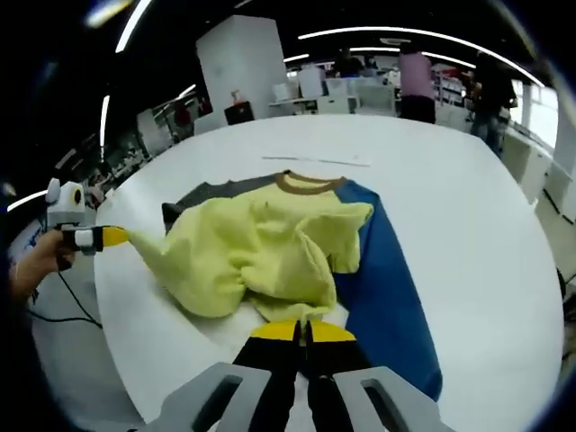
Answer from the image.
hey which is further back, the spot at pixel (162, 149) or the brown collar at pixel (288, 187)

The spot at pixel (162, 149).

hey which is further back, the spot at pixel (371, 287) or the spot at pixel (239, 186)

The spot at pixel (239, 186).

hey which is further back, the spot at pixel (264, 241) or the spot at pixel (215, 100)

The spot at pixel (215, 100).

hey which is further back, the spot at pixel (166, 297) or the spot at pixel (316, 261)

The spot at pixel (166, 297).

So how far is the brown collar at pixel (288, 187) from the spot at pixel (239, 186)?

Roughly 117 mm.

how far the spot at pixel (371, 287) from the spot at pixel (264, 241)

Roughly 121 mm.

